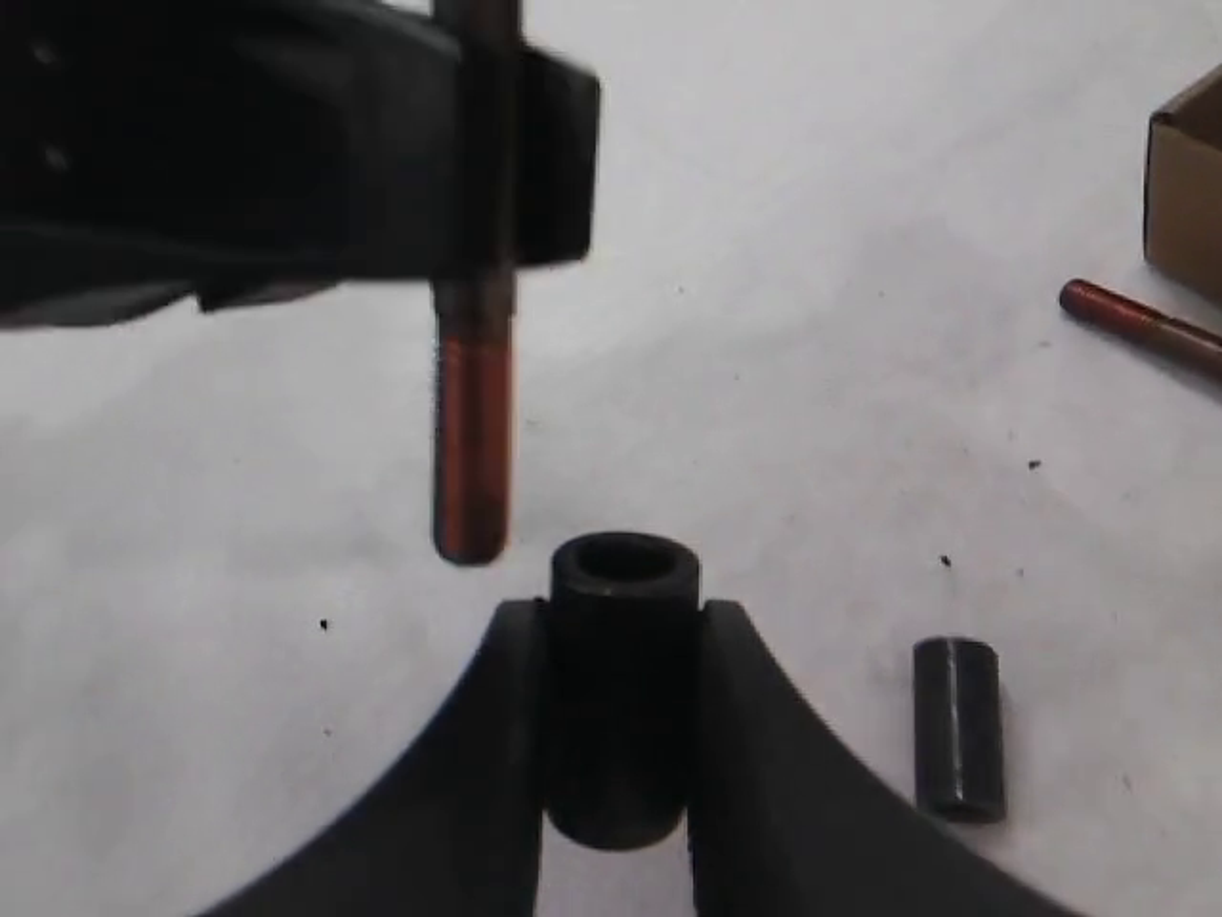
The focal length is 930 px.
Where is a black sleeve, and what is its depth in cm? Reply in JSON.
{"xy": [623, 698], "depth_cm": 10.3}
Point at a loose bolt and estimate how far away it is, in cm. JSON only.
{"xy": [1144, 325], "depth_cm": 24.3}
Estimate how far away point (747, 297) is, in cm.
30.6
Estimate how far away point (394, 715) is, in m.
0.26
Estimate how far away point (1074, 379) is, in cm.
24.6
